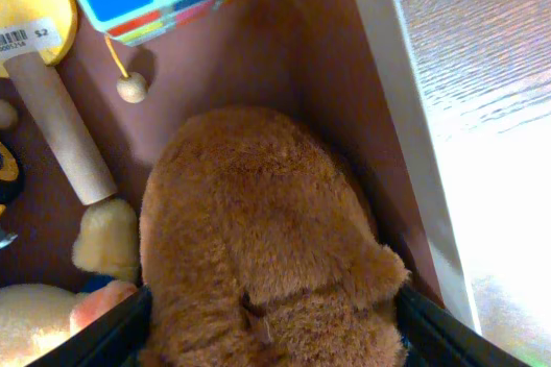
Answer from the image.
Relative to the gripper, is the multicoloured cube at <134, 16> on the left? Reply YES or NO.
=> YES
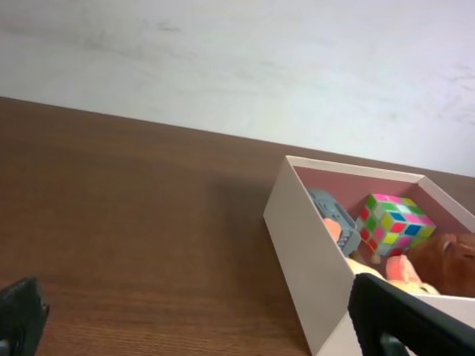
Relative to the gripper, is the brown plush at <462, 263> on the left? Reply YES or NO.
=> NO
